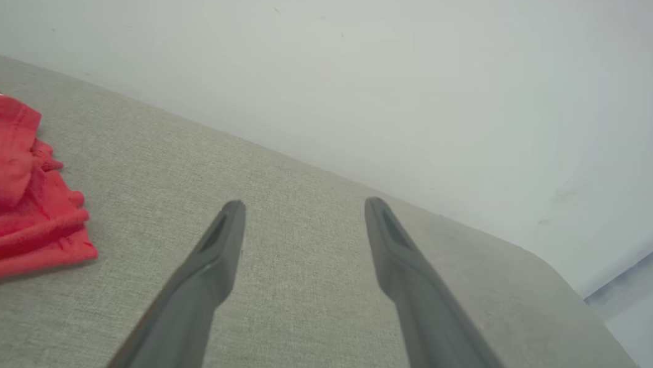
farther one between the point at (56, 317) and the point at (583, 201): The point at (583, 201).
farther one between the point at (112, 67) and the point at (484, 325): The point at (112, 67).
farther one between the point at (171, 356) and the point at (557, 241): The point at (557, 241).
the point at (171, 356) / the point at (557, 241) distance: 1086 mm.
